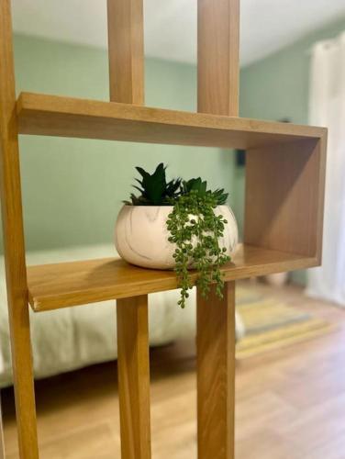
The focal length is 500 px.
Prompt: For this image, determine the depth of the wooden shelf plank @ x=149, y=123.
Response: approx. 700 millimetres

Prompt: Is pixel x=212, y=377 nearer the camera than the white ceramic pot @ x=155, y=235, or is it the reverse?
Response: the white ceramic pot @ x=155, y=235

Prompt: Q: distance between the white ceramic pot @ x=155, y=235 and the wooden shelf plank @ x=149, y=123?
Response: approx. 161 millimetres

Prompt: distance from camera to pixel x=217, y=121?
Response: approx. 734 millimetres

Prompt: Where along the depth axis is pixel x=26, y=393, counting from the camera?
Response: approx. 688 millimetres

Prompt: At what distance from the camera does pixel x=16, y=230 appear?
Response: approx. 665 millimetres

